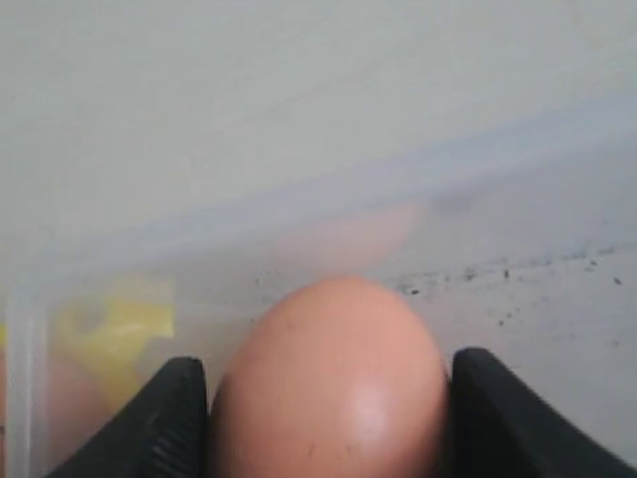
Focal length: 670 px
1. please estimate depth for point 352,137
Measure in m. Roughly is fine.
~0.16 meters
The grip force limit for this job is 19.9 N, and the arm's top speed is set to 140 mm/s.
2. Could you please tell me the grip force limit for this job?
19.9 N
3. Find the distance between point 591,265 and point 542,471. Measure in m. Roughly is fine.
~0.06 meters
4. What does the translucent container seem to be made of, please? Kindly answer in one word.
Plastic
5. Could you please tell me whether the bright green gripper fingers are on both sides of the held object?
Yes, but they're black, not green.
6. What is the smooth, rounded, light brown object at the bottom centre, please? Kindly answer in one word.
Egg
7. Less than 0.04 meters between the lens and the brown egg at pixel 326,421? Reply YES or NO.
NO
